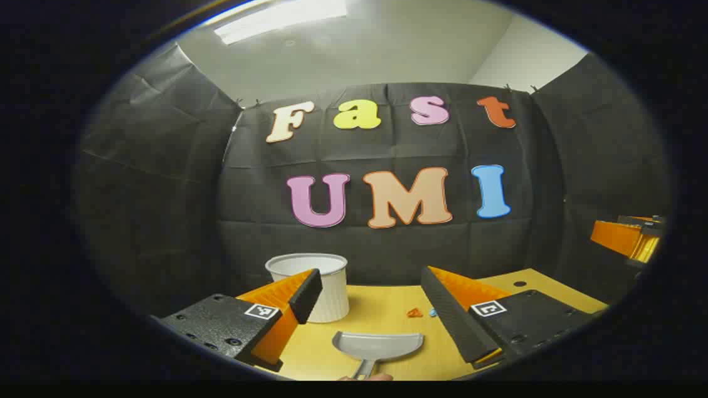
**Question:** Find the depth of the surface at 377,267.
[a] 67.2 cm
[b] 141.1 cm
**Answer:** [a]

**Question:** How much distance lies between the surface at 377,267 and the surface at 301,220, point to point?
[a] 55.5 cm
[b] 34.0 cm
**Answer:** [b]

**Question:** From the camera, how far is the surface at 331,169?
[a] 130.5 cm
[b] 72.9 cm
**Answer:** [b]

**Question:** Let me know the depth of the surface at 530,235.
[a] 59.4 cm
[b] 38.3 cm
**Answer:** [a]

**Question:** What's the camera's distance to the surface at 320,128?
[a] 46.5 cm
[b] 75.2 cm
[c] 121.6 cm
**Answer:** [b]

**Question:** how far away is the surface at 393,239 from the surface at 530,235
[a] 40.1 cm
[b] 61.1 cm
[c] 93.2 cm
**Answer:** [b]

**Question:** The surface at 301,220 — depth?
[a] 130.8 cm
[b] 73.4 cm
**Answer:** [b]

**Question:** Depth of the surface at 393,239 from the viewer?
[a] 66.8 cm
[b] 34.9 cm
[c] 127.8 cm
**Answer:** [a]

